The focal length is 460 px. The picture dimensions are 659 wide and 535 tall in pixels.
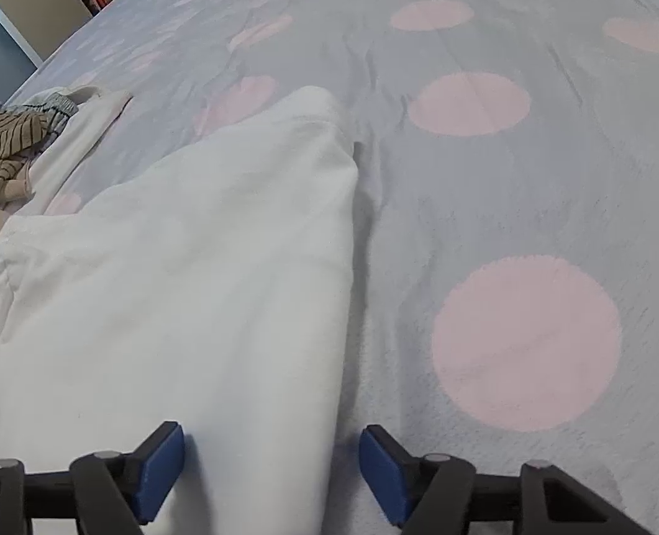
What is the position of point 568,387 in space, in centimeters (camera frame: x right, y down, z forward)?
(8.1, 3.7, 13.8)

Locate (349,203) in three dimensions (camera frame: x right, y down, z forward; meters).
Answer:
(0.008, -0.026, 0.191)

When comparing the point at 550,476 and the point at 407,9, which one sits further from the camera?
the point at 407,9

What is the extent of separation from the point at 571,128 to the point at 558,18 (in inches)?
6.03

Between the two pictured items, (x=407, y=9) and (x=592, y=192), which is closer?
(x=592, y=192)

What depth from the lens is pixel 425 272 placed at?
0.18 meters

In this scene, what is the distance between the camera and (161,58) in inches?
19.67

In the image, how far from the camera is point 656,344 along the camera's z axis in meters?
0.14

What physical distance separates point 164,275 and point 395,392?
0.11 meters

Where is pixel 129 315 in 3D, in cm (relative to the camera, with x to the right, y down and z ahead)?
(-8.7, 2.0, 19.0)

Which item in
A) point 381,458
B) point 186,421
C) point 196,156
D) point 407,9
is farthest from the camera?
point 407,9

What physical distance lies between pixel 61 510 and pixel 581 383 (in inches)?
6.07

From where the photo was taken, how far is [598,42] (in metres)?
0.26

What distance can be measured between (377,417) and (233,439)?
0.05 m

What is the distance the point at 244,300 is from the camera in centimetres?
17.2

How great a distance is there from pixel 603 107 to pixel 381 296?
0.17 m

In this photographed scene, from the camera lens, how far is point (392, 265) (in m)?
0.19

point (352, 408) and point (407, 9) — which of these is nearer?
point (352, 408)

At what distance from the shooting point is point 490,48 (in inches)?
11.09

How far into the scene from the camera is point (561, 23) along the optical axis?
283mm

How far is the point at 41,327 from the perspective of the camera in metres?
0.21

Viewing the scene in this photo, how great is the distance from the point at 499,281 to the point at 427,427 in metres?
0.06

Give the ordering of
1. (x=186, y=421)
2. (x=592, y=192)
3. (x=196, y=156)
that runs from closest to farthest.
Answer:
(x=186, y=421), (x=592, y=192), (x=196, y=156)
